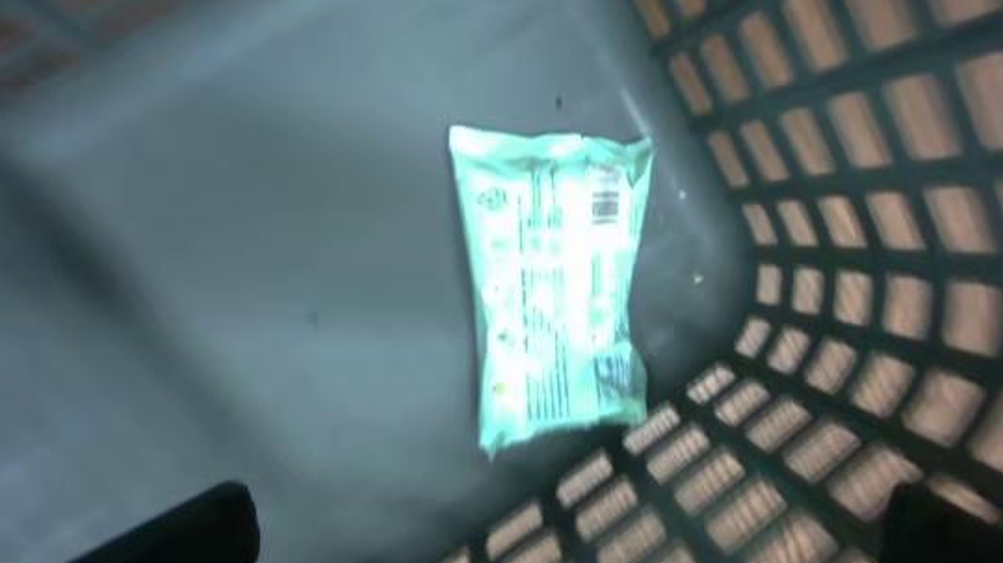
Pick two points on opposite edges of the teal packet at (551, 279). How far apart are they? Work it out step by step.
Physical span ≈ 12.4 cm
Edge pixels: (551, 134), (551, 430)
Span in pixels = 430 − 134 = 296 px
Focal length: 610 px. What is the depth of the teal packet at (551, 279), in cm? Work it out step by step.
Depth = focal length × physical span ÷ span in pixels = 610 × 12.4 ÷ 296 = 25.6 cm
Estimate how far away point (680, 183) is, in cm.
27.6
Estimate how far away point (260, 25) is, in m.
0.22
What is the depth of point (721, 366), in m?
0.27
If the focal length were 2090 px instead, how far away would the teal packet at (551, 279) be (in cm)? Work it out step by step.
Depth = focal length × physical span ÷ span in pixels = 2090 × 12.4 ÷ 296 = 87.6 cm
